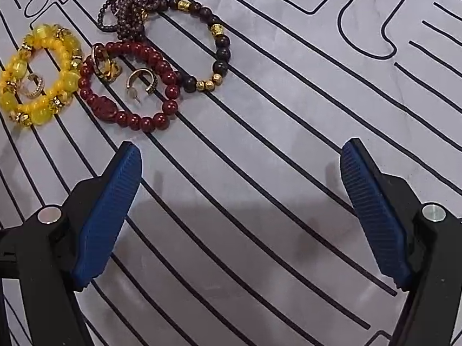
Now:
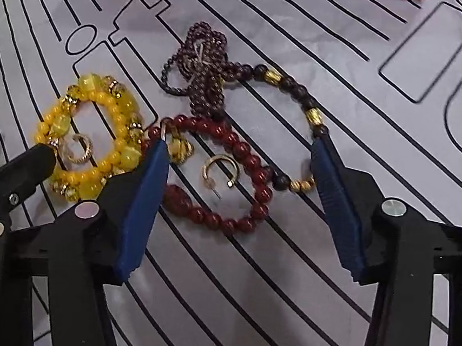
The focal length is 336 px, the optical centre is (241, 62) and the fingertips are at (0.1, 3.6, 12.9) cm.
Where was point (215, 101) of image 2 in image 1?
[135, 25]
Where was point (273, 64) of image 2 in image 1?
out of view
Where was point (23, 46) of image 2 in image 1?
out of view
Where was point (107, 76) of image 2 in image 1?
[55, 24]
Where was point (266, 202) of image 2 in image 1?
[175, 98]
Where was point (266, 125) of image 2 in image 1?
[178, 42]
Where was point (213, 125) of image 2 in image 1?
[135, 45]
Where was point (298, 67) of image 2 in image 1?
out of view
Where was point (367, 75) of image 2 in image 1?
out of view
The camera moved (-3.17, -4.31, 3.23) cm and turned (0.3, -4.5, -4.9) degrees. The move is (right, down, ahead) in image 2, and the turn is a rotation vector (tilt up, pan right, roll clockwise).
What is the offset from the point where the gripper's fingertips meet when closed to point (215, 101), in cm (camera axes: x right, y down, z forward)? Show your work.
In image 1: (135, 25)
Lens distortion: small
Corrected for the turn = (135, 25) rotated by (-0.3, 4.5, 4.9) degrees = (167, 20)
Shift in y = 20 − 101 = -81 px
Pixels from centre = 20 − 62 = -42 px
Depth = (focal length × move down − pixels from centre × move ahead) ÷ shift = (336 × (-4.31) − (-42) × 3.23) ÷ (-81) = (-1448.16 − (-135.66)) ÷ (-81) = -1312.5 ÷ (-81) = 16.2 cm
Right of the camera = (x − centre x) × depth ÷ focal length = (215 − 241) × 16.2 ÷ 336 = -1.3 cm
Down from the camera = (y − centre y) × depth ÷ focal length = (101 − 62) × 16.2 ÷ 336 = 1.9 cm
From the fingertips = (right, down, depth) − fingertips = (-1.3, 1.9, 16.2) − (0.1, 3.6, 12.9) = (-1.4, -1.7, 3.3) cm
Between the fingers? no
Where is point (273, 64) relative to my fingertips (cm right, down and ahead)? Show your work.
In image 1: out of view, so can't triangulate
Estimated depth ≈ 17.8 cm
Right of the camera = (x − centre x) × depth ÷ focal length = (273 − 241) × 17.8 ÷ 336 = 1.7 cm
Down from the camera = (y − centre y) × depth ÷ focal length = (64 − 62) × 17.8 ÷ 336 = 0.1 cm
From the fingertips = (right, down, depth) − fingertips = (1.7, 0.1, 17.8) − (0.1, 3.6, 12.9) = (1.6, -3.5, 4.9) cm
Between the fingers? no
